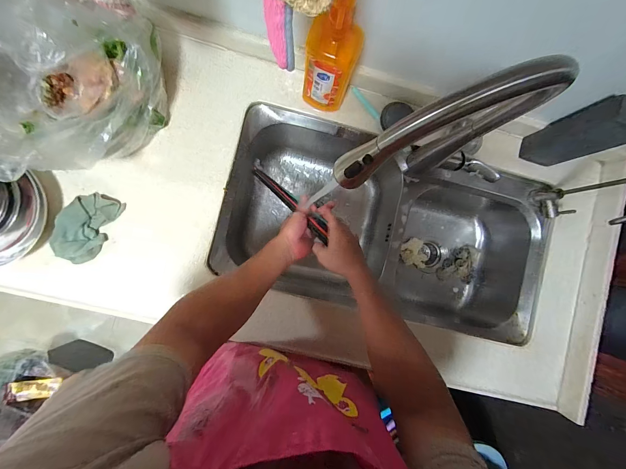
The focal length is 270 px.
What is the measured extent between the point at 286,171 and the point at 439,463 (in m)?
0.705

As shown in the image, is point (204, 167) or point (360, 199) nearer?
point (204, 167)

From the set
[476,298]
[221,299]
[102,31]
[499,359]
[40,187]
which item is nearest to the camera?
[221,299]

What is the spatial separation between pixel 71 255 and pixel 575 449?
1166mm

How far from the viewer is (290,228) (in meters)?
0.532

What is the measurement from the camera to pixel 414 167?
63.5 cm

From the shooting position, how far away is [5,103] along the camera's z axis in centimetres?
43.5

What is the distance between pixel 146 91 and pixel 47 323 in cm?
162.4

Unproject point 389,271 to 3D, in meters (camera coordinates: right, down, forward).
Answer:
(0.180, 0.089, 0.650)

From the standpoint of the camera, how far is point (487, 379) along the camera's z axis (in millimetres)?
620

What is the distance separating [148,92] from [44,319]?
160.9 cm

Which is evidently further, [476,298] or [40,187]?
[476,298]

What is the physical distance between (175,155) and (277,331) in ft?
1.406

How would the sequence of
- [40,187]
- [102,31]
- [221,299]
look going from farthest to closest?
[40,187]
[102,31]
[221,299]

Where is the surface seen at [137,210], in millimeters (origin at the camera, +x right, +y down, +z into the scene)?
(-360, -50, 564)

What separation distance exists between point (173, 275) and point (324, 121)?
0.472 m

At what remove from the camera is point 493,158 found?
0.686 metres

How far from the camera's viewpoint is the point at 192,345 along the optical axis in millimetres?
347

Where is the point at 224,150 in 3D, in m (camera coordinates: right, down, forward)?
(-0.187, -0.178, 0.581)

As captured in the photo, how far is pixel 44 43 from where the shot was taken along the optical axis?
1.212 ft

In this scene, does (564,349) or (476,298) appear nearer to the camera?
(564,349)

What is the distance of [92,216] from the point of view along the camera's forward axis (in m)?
0.544

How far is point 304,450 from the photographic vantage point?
20.3 cm
